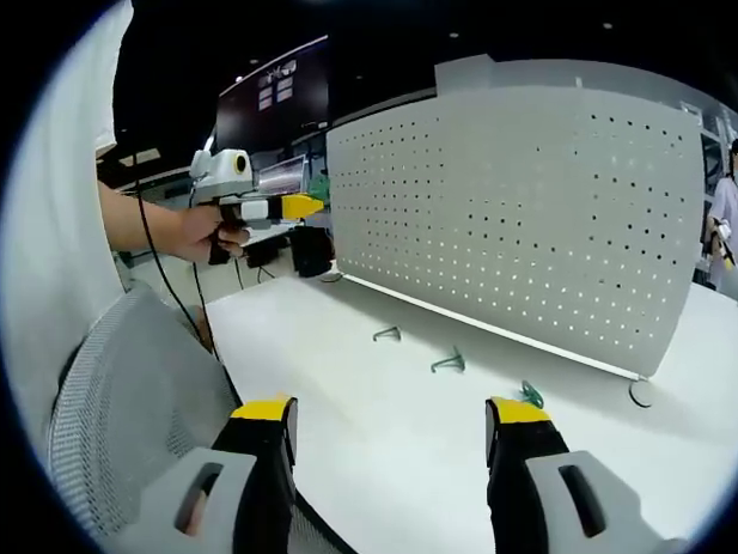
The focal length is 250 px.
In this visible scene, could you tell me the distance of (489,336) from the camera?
1.171ft

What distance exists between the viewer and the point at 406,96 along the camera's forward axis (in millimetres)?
3202

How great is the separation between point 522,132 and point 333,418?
418 mm

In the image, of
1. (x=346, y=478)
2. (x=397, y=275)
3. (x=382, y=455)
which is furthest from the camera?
(x=397, y=275)

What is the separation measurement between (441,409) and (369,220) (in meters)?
0.393

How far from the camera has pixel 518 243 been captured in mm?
302

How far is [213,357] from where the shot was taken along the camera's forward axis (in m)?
0.341

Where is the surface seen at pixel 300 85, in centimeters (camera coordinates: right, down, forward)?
(-22.8, -60.7, 61.4)

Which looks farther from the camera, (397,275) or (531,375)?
(397,275)

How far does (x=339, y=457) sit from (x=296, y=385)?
12.4 cm

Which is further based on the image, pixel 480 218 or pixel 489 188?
pixel 480 218

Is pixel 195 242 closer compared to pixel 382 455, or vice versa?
pixel 382 455

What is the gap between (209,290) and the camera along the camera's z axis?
2449 millimetres

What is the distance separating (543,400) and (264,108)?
3.470 feet

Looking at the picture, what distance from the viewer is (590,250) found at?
0.729 feet

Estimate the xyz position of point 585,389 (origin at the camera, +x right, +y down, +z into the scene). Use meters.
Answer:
(0.274, 0.144, 0.210)

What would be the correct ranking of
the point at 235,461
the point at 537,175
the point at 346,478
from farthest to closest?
the point at 537,175 → the point at 346,478 → the point at 235,461

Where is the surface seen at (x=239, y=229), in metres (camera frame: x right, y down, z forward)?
(-0.171, -0.063, 0.300)

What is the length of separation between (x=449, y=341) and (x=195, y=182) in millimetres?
431

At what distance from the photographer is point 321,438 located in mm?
220

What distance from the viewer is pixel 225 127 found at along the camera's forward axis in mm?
800

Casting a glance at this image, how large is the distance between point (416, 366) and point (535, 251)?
22.4cm

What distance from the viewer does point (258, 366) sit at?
33.6 centimetres
